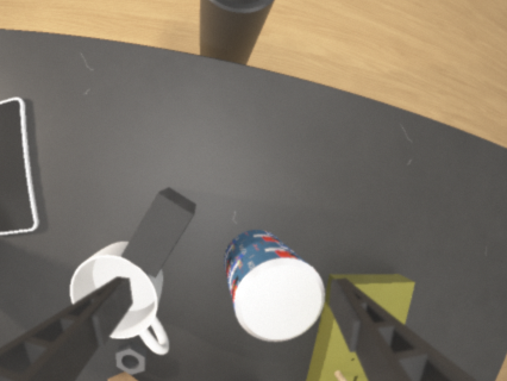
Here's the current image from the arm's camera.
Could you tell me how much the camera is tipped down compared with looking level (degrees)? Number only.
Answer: 80
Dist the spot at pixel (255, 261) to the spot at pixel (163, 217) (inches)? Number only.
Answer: 3.1
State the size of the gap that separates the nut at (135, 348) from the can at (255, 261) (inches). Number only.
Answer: 5.2
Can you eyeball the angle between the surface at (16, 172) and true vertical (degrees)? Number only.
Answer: 90
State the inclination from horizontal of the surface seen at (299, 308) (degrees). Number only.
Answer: 0
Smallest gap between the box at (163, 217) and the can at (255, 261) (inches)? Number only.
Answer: 1.9
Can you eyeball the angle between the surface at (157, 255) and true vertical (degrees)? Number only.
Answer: 90
